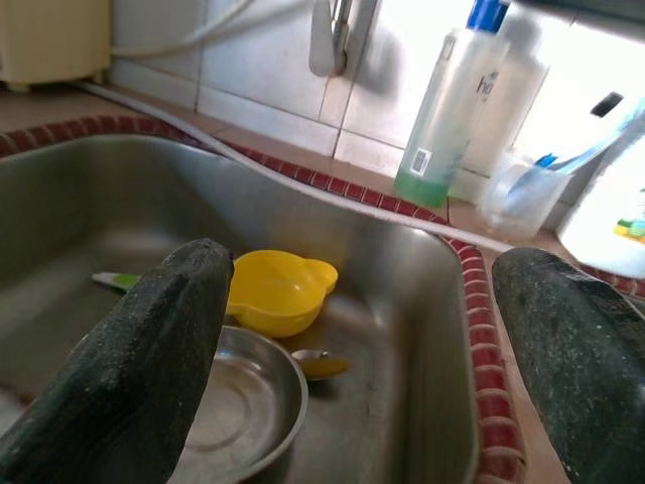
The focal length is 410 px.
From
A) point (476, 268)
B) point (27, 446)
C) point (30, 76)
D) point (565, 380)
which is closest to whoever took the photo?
point (27, 446)

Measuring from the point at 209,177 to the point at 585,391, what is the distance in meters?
0.43

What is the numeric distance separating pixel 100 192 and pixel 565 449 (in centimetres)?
48.0

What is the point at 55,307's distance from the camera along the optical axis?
39.6 cm

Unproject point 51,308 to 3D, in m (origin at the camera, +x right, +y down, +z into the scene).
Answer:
(-0.269, 0.072, 0.394)

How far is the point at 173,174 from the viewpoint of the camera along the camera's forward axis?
0.46m

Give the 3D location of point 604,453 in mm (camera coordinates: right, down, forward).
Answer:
(45, 35, 63)

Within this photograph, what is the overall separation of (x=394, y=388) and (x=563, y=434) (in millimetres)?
339

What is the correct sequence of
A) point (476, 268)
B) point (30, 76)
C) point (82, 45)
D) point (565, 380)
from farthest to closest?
1. point (82, 45)
2. point (30, 76)
3. point (476, 268)
4. point (565, 380)

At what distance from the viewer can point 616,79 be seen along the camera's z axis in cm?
40.6

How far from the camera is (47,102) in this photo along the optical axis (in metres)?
0.43

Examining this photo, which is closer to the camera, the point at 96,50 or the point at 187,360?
the point at 187,360

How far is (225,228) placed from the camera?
47.7 centimetres

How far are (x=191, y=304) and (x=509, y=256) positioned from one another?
0.244 feet

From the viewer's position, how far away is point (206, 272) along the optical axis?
0.271 feet

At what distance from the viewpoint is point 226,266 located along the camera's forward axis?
0.10m

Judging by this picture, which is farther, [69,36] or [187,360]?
[69,36]

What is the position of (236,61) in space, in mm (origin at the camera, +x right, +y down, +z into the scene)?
(-106, -215, 490)

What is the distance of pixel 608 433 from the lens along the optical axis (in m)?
0.06

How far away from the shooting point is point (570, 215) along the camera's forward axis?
436mm

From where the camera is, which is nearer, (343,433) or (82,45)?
(343,433)

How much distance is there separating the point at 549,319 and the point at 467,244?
33.0 cm

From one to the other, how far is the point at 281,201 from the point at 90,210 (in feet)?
0.70
